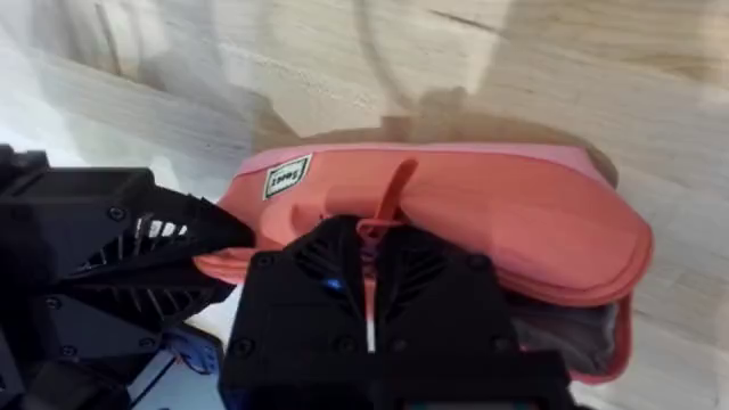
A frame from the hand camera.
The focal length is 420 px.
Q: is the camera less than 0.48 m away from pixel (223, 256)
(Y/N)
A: Y.
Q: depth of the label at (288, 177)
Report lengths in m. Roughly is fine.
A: The camera is 0.23 m from the label at (288, 177).
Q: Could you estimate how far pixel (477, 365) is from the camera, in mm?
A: I'd say 98 mm.
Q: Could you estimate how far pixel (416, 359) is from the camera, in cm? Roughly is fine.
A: 10 cm.
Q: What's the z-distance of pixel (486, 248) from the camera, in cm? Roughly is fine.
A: 19 cm or so.
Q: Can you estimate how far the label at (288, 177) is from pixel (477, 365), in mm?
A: ~158 mm
